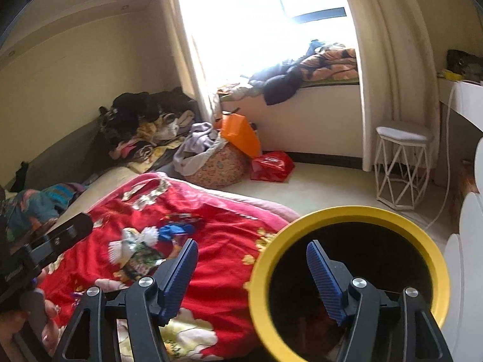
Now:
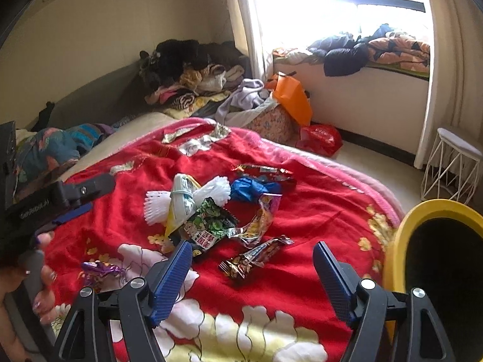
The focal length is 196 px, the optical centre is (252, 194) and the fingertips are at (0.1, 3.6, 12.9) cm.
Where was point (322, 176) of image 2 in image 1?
[226, 212]
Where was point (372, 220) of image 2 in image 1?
[260, 240]
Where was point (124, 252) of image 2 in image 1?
[98, 284]
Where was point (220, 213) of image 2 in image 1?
[151, 251]
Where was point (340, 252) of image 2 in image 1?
[227, 268]
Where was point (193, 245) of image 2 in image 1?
[136, 273]
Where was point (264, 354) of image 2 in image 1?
[172, 334]
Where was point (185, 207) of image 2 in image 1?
[129, 250]
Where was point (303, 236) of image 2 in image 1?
[204, 260]
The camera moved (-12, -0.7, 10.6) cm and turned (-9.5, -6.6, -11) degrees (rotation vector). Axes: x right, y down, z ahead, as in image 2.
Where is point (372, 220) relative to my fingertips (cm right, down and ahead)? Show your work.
Match in image 1: (260, 240)
Lens distortion: too large to triangulate
Depth ~ 22.8 cm
Right of the camera ~ 16.2 cm
Down from the camera ~ 3.6 cm
From the fingertips = (right, down, depth) - fingertips = (16.2, 3.6, 22.8) - (0.1, 3.6, 12.9) = (16.1, 0.0, 9.9) cm
If I closed now, would that point be between the fingertips? no
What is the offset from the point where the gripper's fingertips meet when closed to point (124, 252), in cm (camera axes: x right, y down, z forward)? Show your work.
Match in image 1: (98, 284)
Lens distortion: too large to triangulate
Depth ~ 21.5 cm
Right of the camera ~ -17.5 cm
Down from the camera ~ 7.9 cm
From the fingertips = (right, down, depth) - fingertips = (-17.5, 7.9, 21.5) - (0.1, 3.6, 12.9) = (-17.6, 4.3, 8.6) cm
If I closed now, would that point be between the fingertips? no
